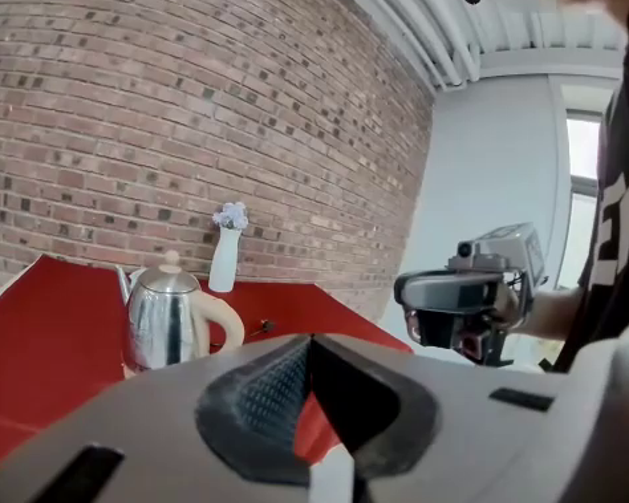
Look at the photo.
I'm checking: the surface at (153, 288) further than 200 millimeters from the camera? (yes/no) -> yes
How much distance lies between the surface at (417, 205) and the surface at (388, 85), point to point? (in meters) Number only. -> 1.015
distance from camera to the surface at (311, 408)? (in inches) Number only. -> 13.9
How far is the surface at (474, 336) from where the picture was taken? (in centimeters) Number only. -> 16.8
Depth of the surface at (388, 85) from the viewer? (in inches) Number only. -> 42.5
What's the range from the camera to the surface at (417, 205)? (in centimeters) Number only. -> 165.1
